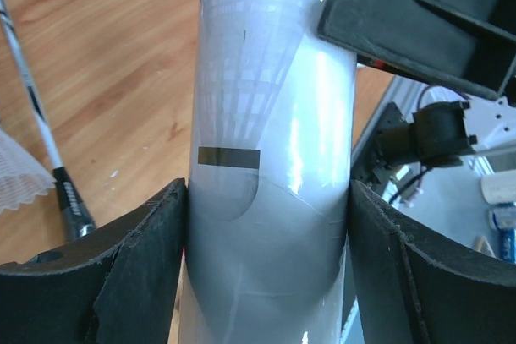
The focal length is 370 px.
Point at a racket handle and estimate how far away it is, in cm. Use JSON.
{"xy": [79, 223], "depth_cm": 27.6}
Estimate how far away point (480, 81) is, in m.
0.14
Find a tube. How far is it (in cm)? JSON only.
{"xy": [273, 105], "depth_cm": 11.4}
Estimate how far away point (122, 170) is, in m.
0.33
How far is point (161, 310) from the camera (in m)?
0.11
